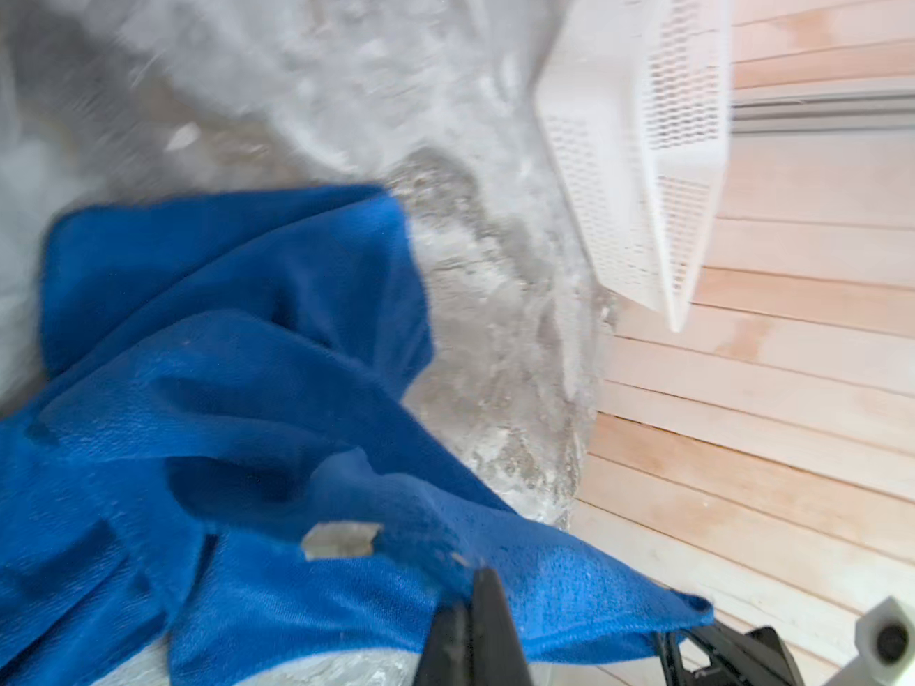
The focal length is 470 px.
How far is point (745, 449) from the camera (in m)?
0.660
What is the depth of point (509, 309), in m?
0.425
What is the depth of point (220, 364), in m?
0.184
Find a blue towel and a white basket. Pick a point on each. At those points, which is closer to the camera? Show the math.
Blue towel: pixel (217, 425), depth ≈ 17.5 cm
White basket: pixel (632, 88), depth ≈ 30.5 cm
Comparison: 17.5 < 30.5
Answer: blue towel
